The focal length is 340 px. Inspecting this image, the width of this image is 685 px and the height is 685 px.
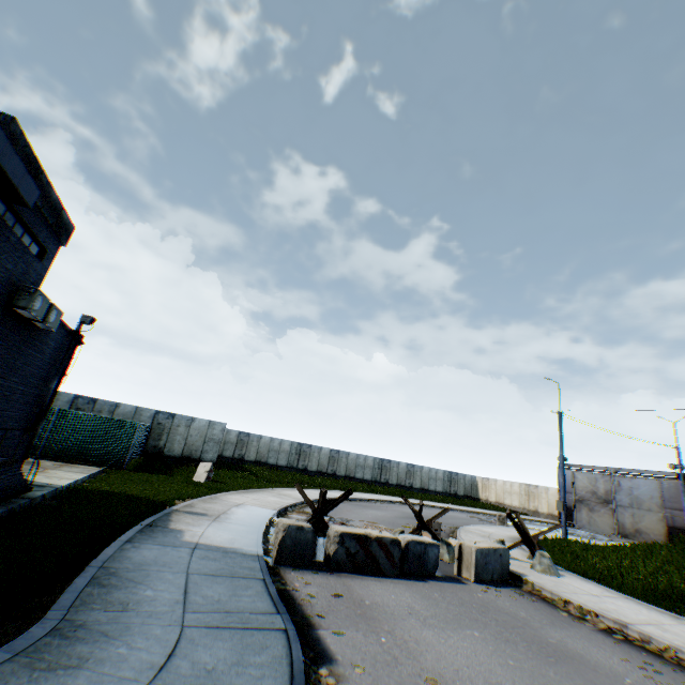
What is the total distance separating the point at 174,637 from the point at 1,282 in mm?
7952

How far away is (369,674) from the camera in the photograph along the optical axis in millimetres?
4316

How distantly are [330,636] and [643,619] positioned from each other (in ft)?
26.2

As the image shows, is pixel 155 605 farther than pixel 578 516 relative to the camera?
No

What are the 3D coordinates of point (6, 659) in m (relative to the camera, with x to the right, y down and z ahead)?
(-3.13, 2.96, 3.20)

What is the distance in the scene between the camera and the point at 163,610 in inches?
179

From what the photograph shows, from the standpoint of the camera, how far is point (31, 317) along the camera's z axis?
27.7ft

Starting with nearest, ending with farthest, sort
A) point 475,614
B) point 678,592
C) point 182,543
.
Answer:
point 475,614
point 182,543
point 678,592

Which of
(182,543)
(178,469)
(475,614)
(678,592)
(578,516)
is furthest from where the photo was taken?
(578,516)

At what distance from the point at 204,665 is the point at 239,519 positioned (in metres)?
7.64

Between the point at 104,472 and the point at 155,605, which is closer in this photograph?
the point at 155,605

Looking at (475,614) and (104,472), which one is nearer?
(475,614)

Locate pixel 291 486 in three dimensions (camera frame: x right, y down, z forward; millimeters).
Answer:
(-3662, 10370, 24672)

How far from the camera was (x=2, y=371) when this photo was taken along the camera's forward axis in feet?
27.7

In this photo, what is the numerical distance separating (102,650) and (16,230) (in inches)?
333

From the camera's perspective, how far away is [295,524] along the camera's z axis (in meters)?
8.16

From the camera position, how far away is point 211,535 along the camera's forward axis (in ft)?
27.7

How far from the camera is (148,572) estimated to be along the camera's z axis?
223 inches

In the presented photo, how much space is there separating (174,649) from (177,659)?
0.68 ft

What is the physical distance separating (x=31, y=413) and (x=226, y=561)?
8521 millimetres

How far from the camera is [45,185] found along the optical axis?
7758 mm

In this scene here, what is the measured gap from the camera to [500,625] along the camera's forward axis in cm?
661

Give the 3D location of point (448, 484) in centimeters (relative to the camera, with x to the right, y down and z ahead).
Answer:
(1453, 1934, 4672)
